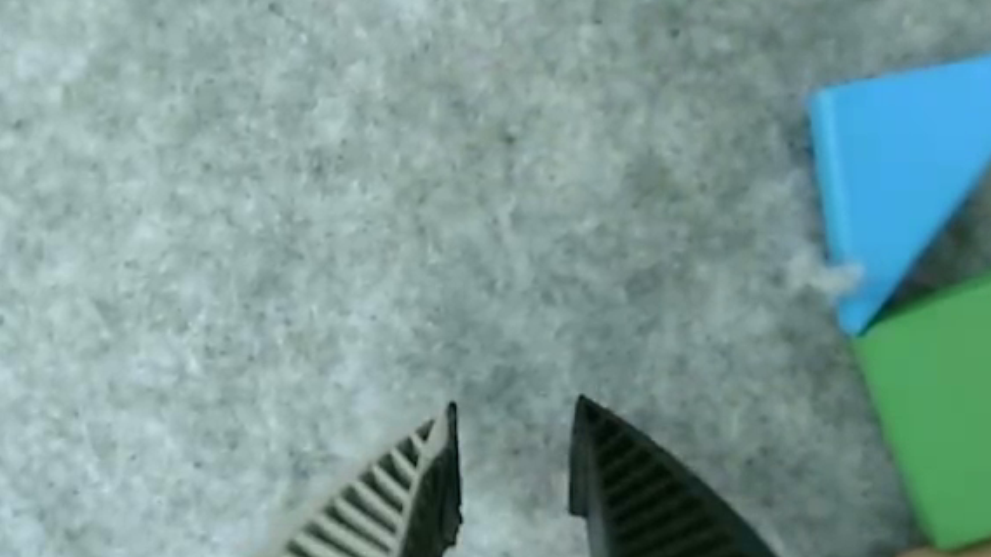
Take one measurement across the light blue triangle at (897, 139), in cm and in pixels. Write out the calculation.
True size ≈ 2.3 cm
Opposite edges: (829, 87), (968, 194)
Size in the image = sqrt((968 - 829)^2 + (194 - 87)^2) = 175 px
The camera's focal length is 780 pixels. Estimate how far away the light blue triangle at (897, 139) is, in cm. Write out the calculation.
Depth = focal length * true size / size in the image = 780 * 2.3 / 175 = 10.3 cm
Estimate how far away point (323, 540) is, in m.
0.093
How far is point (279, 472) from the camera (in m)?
0.133
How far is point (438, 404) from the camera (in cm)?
12.8
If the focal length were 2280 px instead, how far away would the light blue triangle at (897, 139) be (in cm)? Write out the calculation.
Depth = focal length * true size / size in the image = 2280 * 2.3 / 175 = 30.0 cm
